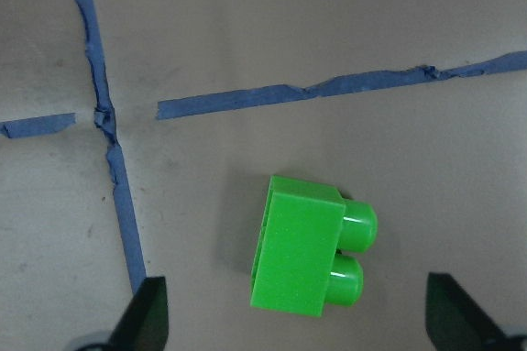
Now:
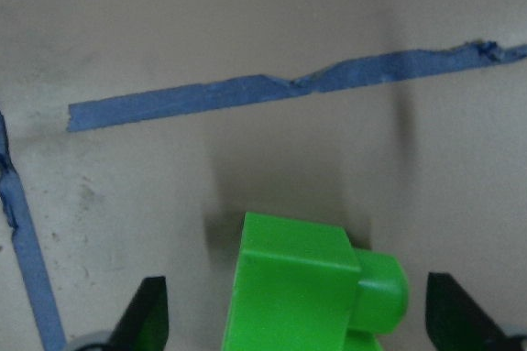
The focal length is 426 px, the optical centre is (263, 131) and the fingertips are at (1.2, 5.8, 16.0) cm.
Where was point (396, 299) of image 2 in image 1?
[369, 229]
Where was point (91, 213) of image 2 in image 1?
[168, 174]
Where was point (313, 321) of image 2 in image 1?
[316, 239]
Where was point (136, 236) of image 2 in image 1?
[197, 191]
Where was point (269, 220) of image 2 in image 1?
[287, 179]
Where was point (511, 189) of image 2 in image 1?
[447, 163]
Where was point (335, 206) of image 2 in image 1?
[330, 172]
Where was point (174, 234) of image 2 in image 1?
[223, 189]
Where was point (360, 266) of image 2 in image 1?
[345, 204]
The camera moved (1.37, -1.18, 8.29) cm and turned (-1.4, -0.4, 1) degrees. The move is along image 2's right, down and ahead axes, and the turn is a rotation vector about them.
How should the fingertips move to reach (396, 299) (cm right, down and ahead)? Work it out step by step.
In image 1: (369, 229)
Lens distortion: small
Without the rotation = (369, 229) rotated by (1.4, 0.4, -1) degrees = (373, 216)
Parallax in y = 216 - 299 = -83 px
Pixels from centre = 216 - 131 = 85 px
Depth = (focal length * move down - pixels from centre * move ahead) / parallax = (426 * (-1.18) - 85 * 8.29) / (-83) = (-502.68 - 704.65) / (-83) = -1207.33 / (-83) = 14.5 cm
Right of the camera = (x - centre x) * depth / focal length = (396 - 263) * 14.5 / 426 = 4.5 cm
Down from the camera = (y - centre y) * depth / focal length = (299 - 131) * 14.5 / 426 = 5.7 cm
From the fingertips = (right, down, depth) - fingertips = (4.5, 5.7, 14.5) - (1.2, 5.8, 16.0) = (3.3, -0.1, -1.5) cm
Would closing now pinch that exact spot? maybe
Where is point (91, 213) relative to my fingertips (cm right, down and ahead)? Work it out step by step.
In image 1: (168, 174)
Lens distortion: small
Without the rotation = (168, 174) rotated by (1.4, 0.4, -1) degrees = (172, 165)
Parallax in x = 172 - 91 = 81 px
Pixels from centre = 172 - 263 = -91 px
Depth = (focal length * move right - pixels from centre * move ahead) / parallax = (426 * 1.37 - (-91) * 8.29) / 81 = (583.62 - (-754.39)) / 81 = 1338.01 / 81 = 16.5 cm
Right of the camera = (x - centre x) * depth / focal length = (91 - 263) * 16.5 / 426 = -6.7 cm
Down from the camera = (y - centre y) * depth / focal length = (213 - 131) * 16.5 / 426 = 3.2 cm
From the fingertips = (right, down, depth) - fingertips = (-6.7, 3.2, 16.5) - (1.2, 5.8, 16.0) = (-7.9, -2.6, 0.5) cm
Would closing now pinch that exact spot? no
